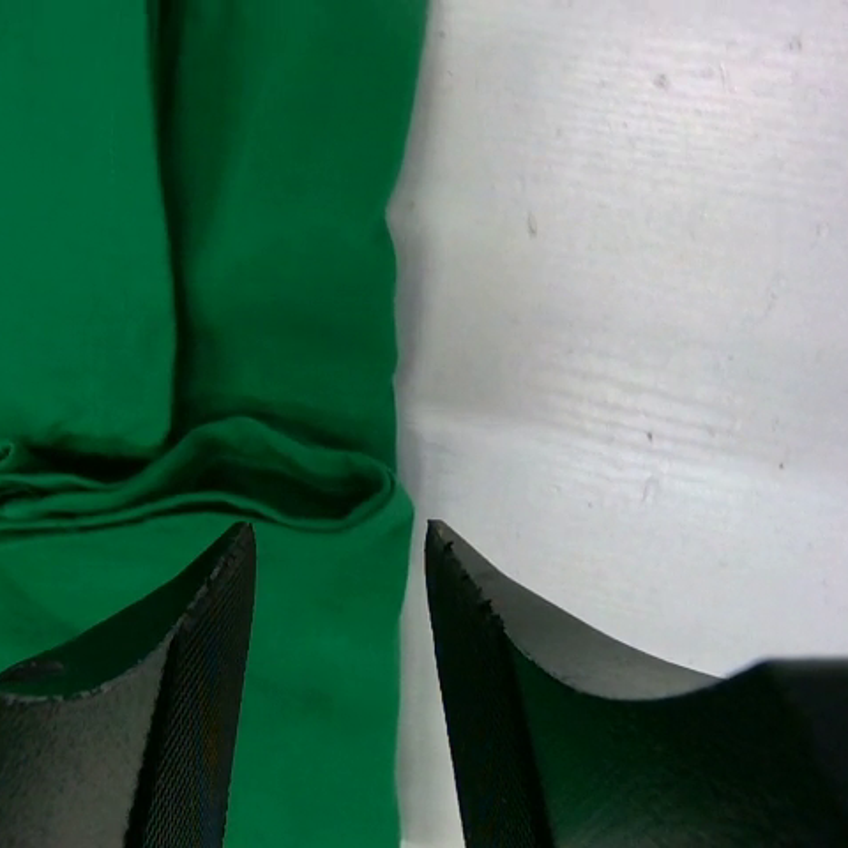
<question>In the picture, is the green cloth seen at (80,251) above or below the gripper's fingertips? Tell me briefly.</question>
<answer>In the picture, the green cloth seen at (80,251) is above the gripper's fingertips.</answer>
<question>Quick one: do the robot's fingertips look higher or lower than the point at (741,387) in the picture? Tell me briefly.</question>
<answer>The robot's fingertips are lower in the picture.</answer>
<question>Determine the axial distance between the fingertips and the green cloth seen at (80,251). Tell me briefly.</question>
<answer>About 6.4 cm along the axis.</answer>
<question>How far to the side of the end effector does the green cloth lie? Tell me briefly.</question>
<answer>From here, 6.5 cm to the left.</answer>
